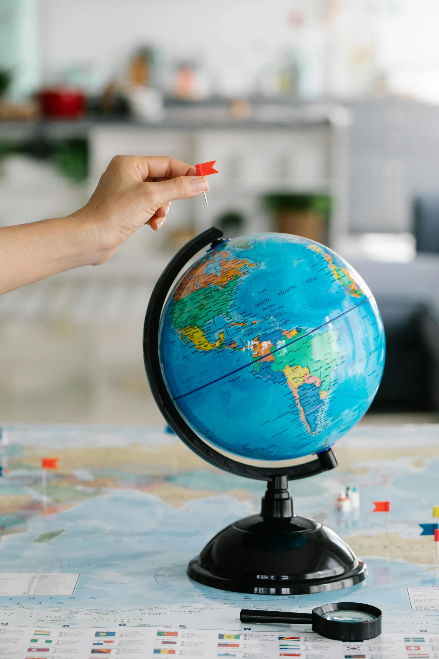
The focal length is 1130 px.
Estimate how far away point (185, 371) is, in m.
1.069
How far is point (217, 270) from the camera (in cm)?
107.0
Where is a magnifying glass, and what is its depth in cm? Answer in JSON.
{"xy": [328, 620], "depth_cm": 97.5}
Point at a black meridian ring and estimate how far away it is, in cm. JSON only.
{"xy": [165, 396], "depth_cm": 110.8}
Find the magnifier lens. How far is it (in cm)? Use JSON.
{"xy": [348, 616], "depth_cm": 100.6}
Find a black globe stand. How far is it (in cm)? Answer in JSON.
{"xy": [267, 532], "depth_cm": 109.7}
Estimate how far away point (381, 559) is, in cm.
113.8
